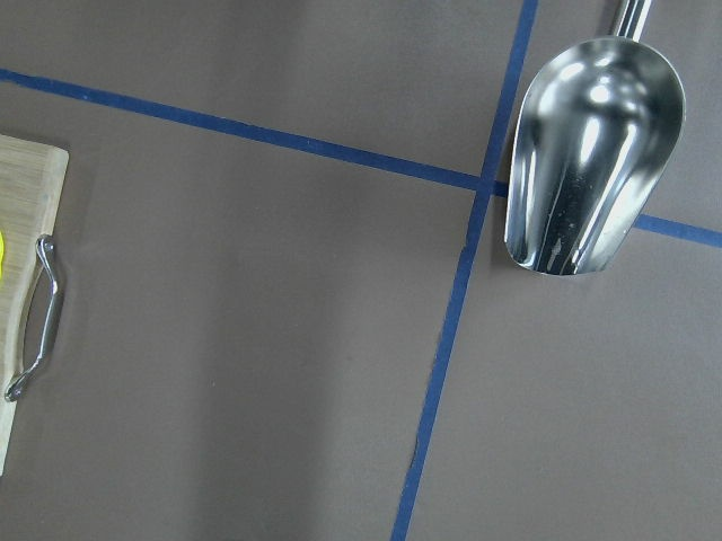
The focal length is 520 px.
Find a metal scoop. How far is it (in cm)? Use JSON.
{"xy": [602, 109], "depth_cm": 32.0}
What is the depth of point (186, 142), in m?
0.365
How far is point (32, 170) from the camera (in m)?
0.355
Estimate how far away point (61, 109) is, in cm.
36.8
